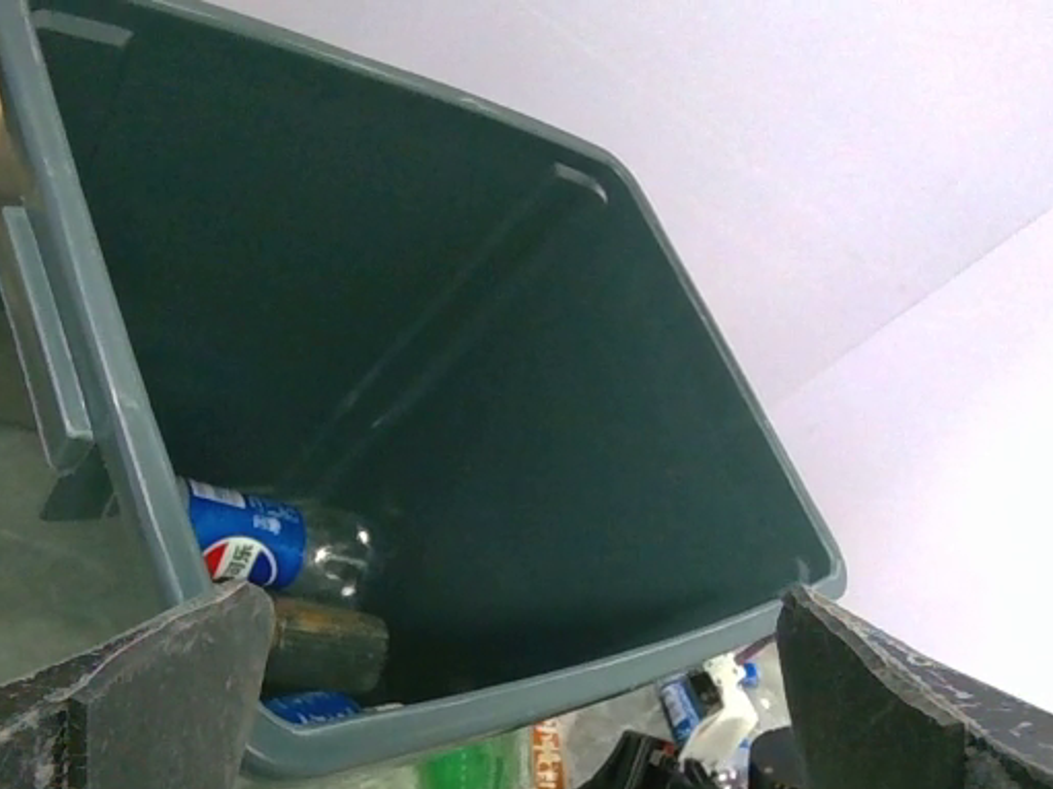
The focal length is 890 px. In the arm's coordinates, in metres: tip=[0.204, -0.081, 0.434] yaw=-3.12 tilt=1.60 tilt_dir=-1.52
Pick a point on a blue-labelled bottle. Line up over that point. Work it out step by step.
Blue-labelled bottle: at (287, 546)
Going straight down, the gripper lands at: (294, 765)
Offset right in the image ≈ 0.070 m
Offset up in the image ≈ 0.255 m
Image right, in the arm's axes = (cos(yaw), sin(yaw)) = (cos(-3.12), sin(-3.12)) = (-1.000, -0.022)
Image up, in the arm's axes = (-sin(yaw), cos(yaw)) = (0.022, -1.000)
Move = offset right × image right + offset up × image up = 0.070 × (-1.000, -0.022) + 0.255 × (0.022, -1.000) = (-0.064, -0.257) m
New position = tip + move = (0.204, -0.081) + (-0.064, -0.257) = (0.140, -0.338) m
Length of the move = √((-0.064)² + (-0.257)²) = 0.265 m
Already lined up (within 0.02 m)? 0.265 ≥ 0.02, so no
